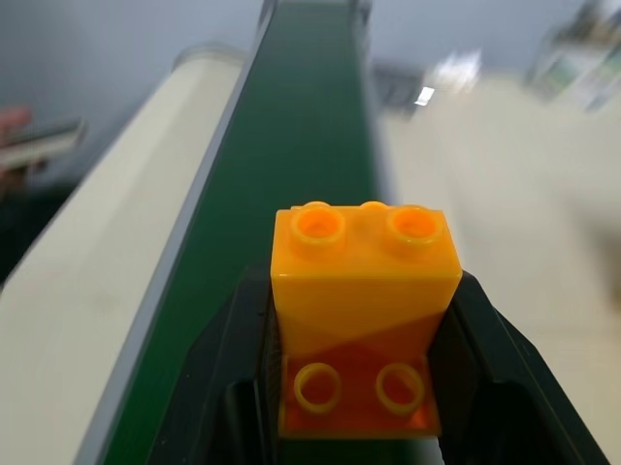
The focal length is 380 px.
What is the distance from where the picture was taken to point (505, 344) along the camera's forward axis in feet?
0.21

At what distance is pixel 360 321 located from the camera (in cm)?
7.4

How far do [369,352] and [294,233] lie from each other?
0.03m

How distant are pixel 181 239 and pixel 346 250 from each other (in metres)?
0.10

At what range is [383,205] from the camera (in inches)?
3.15

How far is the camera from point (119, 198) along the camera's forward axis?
0.953 ft

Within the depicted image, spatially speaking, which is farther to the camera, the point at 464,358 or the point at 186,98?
the point at 186,98

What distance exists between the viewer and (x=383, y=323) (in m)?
0.07

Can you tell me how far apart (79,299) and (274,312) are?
19.1 centimetres

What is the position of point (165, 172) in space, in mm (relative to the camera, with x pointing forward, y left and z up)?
(314, 119, 51)

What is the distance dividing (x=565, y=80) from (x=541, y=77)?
0.03 meters

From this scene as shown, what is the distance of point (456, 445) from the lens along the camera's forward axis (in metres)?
0.07

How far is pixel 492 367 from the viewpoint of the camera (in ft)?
0.20

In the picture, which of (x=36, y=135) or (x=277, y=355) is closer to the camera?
(x=277, y=355)

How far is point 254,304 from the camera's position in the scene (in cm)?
7.2

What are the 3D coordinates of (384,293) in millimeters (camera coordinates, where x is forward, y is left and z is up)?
(70, -14, -11)

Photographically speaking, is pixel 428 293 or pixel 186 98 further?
pixel 186 98
